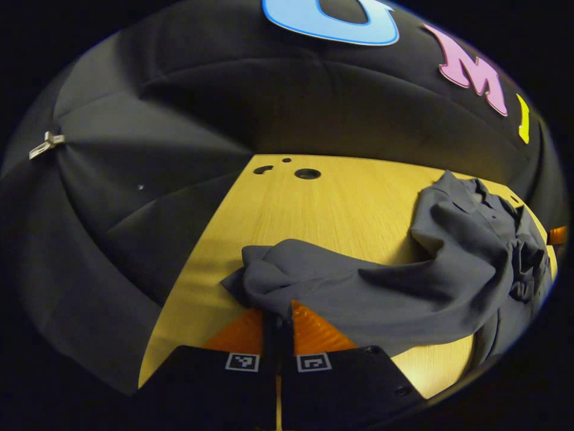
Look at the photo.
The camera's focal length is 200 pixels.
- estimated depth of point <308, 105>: 334 mm
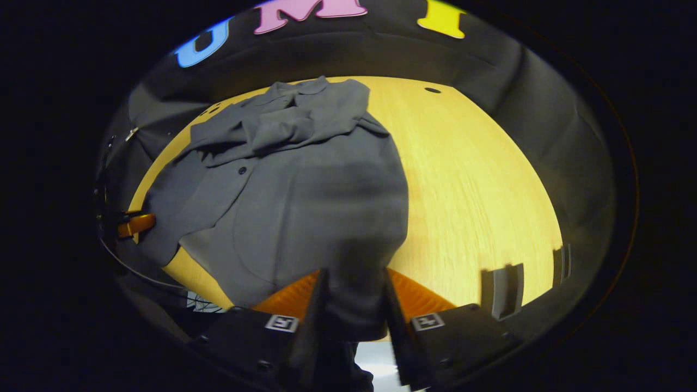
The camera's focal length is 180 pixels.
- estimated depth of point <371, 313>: 109 mm
